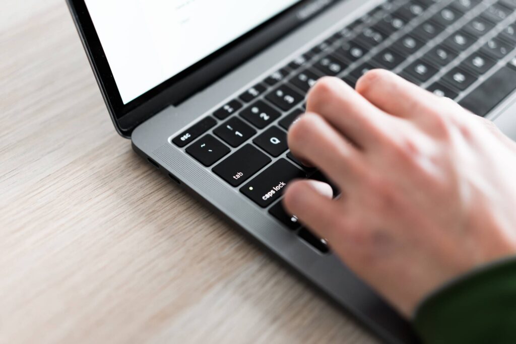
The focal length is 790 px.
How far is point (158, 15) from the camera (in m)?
0.353
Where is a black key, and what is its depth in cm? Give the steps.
Location: (271, 183)
Opposite edges: (249, 197), (295, 166)
Size in the image = sqrt((295 - 249)^2 + (197 - 166)^2) = 55 px
Physical size: about 2.4 cm
Distance from the camera = focal length * physical size / size in the image = 790 * 2.4 / 55 = 34.5 cm
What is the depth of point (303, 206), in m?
0.309
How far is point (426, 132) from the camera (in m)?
0.315
